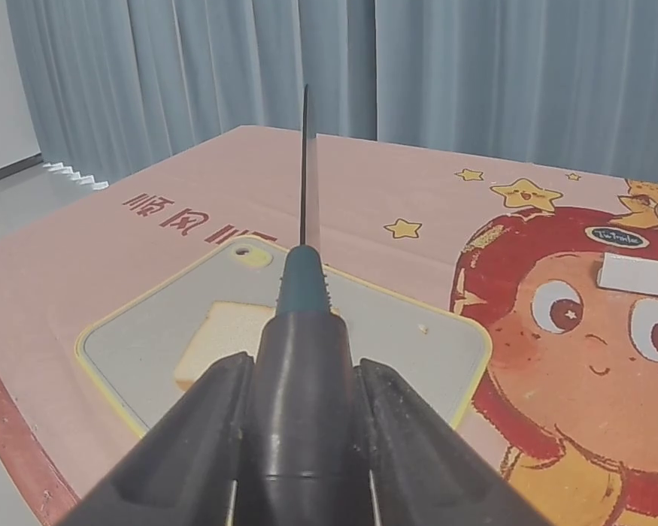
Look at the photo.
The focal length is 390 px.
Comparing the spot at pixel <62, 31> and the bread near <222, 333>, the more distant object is the spot at pixel <62, 31>.
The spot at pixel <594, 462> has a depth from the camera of 189 mm.
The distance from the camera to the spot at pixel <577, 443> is 200 mm.
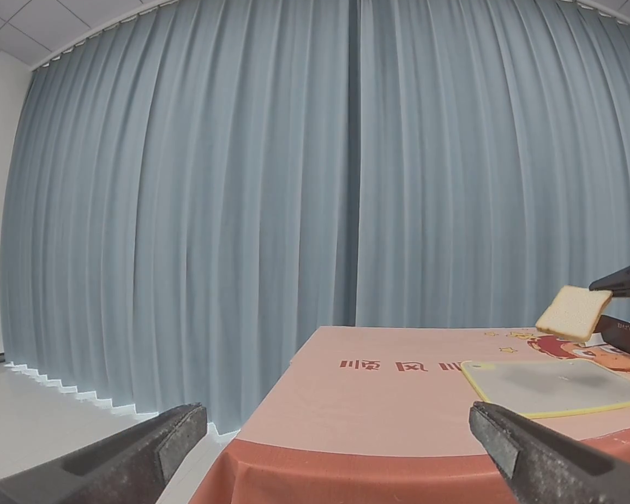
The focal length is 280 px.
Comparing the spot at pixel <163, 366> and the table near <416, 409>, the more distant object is the spot at pixel <163, 366>.
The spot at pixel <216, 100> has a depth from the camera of 1447 mm.
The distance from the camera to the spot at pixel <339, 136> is 1285 mm.
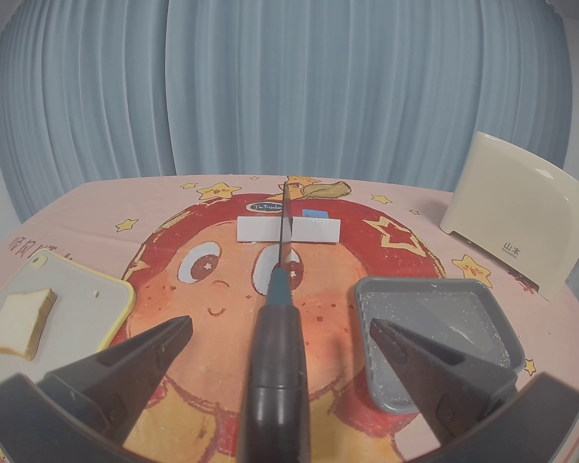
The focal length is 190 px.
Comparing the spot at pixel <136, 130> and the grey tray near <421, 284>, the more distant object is the spot at pixel <136, 130>.
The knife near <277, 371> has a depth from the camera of 55 mm.
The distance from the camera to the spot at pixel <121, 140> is 769 mm.
